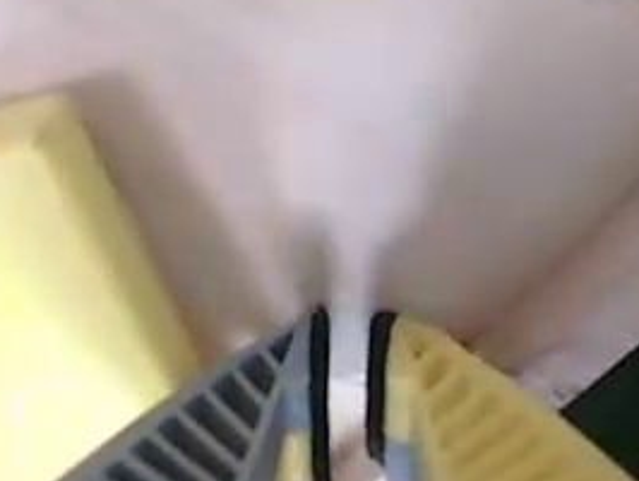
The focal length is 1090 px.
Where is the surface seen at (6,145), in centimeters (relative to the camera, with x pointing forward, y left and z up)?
(9.3, 2.6, 0.8)

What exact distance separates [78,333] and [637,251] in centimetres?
5.4

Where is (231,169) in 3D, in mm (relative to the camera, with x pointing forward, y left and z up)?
(95, 8, 6)

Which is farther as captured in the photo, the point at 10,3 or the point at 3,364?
the point at 3,364

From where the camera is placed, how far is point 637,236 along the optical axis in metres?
0.098

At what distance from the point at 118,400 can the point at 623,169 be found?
0.057 meters

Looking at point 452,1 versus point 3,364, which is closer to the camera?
point 452,1

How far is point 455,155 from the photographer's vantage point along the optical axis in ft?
0.309

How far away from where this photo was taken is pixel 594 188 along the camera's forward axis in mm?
97

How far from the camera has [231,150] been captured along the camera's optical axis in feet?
0.307

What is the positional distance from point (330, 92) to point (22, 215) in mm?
30

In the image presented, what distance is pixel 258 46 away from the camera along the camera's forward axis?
0.283 ft

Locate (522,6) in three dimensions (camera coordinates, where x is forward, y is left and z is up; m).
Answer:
(0.084, -0.016, 0.018)

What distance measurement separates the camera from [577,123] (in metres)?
0.092

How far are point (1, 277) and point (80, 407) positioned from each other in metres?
0.020

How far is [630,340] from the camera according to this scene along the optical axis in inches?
4.17

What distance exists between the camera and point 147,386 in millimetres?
114

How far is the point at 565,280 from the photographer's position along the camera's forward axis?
0.102 meters
